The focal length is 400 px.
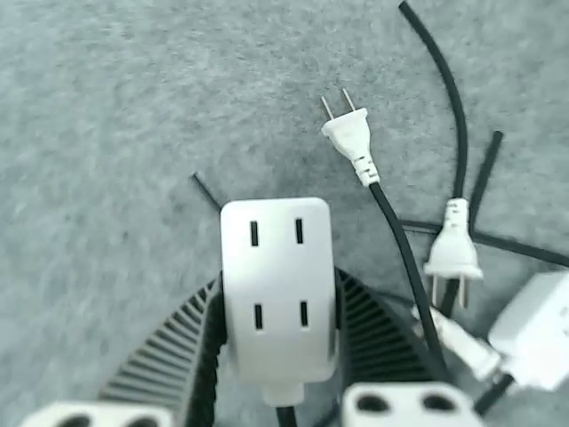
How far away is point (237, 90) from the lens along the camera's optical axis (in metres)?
0.226

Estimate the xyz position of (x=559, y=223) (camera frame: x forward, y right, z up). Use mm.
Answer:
(210, 145, -5)

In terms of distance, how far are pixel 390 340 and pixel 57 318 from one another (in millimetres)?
168

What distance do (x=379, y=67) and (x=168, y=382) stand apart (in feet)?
0.676

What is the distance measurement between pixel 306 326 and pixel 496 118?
17.8 cm

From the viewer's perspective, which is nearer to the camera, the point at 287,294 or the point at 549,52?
the point at 287,294

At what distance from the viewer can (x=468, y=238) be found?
192 mm

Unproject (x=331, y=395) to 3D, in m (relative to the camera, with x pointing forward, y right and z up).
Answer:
(0.188, 0.022, -0.085)

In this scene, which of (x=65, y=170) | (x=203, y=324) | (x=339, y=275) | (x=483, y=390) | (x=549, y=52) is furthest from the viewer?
(x=549, y=52)

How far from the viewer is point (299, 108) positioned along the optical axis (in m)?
0.224

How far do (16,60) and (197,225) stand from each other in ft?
0.478

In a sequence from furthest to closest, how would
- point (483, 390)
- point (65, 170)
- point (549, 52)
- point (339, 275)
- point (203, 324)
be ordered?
point (549, 52) → point (65, 170) → point (483, 390) → point (339, 275) → point (203, 324)

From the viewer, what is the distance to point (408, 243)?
192mm

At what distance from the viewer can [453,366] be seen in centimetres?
19.2

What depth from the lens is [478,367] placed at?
17.3cm

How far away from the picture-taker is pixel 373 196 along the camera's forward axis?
0.208 m

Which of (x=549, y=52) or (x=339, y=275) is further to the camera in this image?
(x=549, y=52)

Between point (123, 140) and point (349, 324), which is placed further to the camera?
point (123, 140)

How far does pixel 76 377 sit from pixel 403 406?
170 mm

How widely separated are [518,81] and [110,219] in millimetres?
238

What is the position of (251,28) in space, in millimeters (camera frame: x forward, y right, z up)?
(236, -19, 108)

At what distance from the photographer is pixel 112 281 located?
0.199 meters

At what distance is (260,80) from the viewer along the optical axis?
0.228 m
